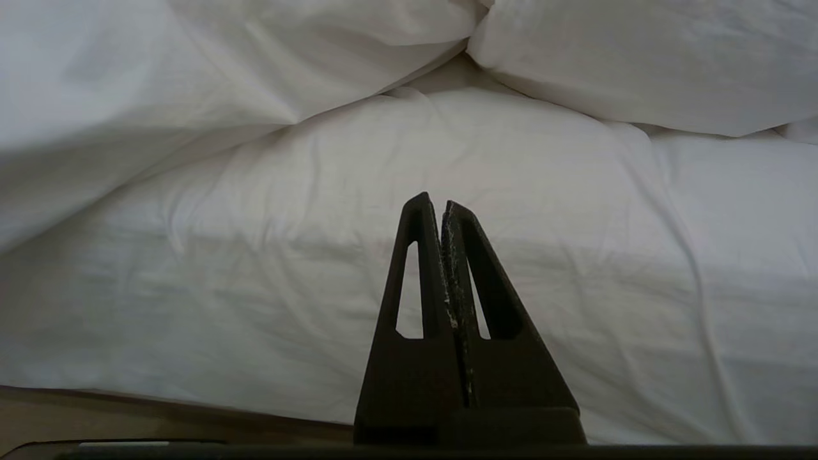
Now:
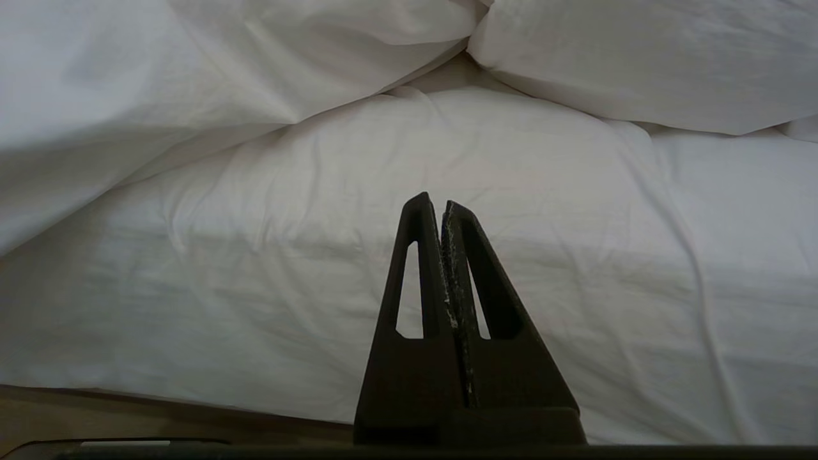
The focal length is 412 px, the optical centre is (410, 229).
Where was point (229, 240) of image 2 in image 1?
[228, 241]
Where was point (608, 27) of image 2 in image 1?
[608, 29]
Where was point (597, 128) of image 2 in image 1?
[596, 130]
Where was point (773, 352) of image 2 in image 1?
[771, 353]
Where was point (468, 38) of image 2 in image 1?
[467, 39]
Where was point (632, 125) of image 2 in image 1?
[631, 126]
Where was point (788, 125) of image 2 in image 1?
[787, 127]
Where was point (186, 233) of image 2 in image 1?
[185, 234]
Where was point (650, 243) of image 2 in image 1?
[649, 245]
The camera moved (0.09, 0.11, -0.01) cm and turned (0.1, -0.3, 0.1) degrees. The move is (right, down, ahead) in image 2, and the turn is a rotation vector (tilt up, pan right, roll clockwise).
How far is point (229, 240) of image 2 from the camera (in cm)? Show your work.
Same point in image 1: (228, 241)
Lens distortion: small
With the camera's turn undone = (228, 241) rotated by (-0.1, 0.3, -0.1) degrees = (231, 242)
Disparity in x = 231 - 229 = 2 px, too small to triangulate
Depth by eye ~ 28.3 cm
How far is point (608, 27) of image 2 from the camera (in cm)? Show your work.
Same point in image 1: (608, 29)
Lens distortion: small
With the camera's turn undone = (608, 29) rotated by (-0.1, 0.3, -0.1) degrees = (610, 29)
Disparity in x = 610 - 608 = 2 px, too small to triangulate
Depth by eye ~ 23.8 cm
